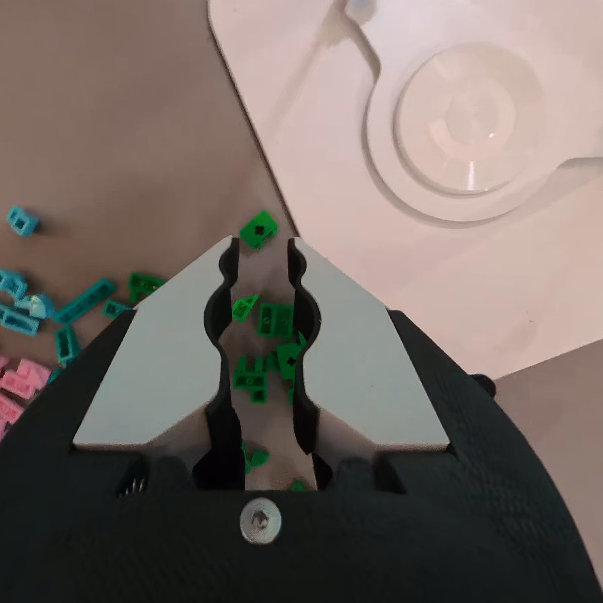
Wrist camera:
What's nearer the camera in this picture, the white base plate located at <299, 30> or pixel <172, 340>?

pixel <172, 340>

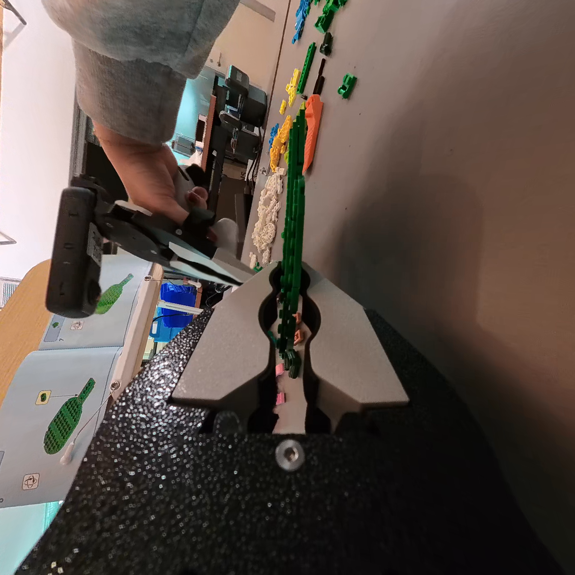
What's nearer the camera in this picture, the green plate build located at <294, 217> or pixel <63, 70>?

the green plate build located at <294, 217>

